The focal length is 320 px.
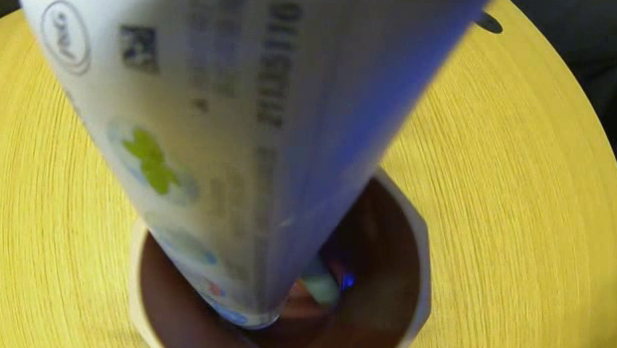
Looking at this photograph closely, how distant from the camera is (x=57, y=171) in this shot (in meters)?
0.228

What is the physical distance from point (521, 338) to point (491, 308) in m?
0.051

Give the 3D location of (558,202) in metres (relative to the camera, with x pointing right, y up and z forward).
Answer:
(0.262, -0.019, 0.257)

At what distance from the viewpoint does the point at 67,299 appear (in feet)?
0.594

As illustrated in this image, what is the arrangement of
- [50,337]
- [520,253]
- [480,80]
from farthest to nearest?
[480,80]
[520,253]
[50,337]

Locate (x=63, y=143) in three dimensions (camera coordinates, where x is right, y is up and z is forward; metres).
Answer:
(-0.230, 0.045, 0.237)

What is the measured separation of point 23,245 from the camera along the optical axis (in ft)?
0.646

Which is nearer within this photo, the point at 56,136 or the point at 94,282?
the point at 94,282

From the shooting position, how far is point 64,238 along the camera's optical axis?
0.208 meters

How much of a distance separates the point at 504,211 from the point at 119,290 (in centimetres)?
32.7

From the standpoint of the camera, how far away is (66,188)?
22.5 cm

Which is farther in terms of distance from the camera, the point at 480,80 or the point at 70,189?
the point at 480,80

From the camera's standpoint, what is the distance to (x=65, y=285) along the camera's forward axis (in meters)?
0.188

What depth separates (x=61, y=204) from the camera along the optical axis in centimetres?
21.8

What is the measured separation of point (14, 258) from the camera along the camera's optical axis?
0.190 m

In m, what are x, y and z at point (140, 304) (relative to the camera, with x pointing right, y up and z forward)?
(-0.048, -0.041, 0.075)

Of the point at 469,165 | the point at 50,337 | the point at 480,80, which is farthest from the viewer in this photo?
the point at 480,80

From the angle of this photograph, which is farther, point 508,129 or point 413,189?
point 508,129

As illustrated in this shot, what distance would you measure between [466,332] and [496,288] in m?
0.048

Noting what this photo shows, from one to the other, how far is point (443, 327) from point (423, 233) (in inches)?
5.86

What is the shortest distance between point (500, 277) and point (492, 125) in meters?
0.193

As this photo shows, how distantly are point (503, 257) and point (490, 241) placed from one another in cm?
1.9

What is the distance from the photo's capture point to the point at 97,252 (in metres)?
0.207
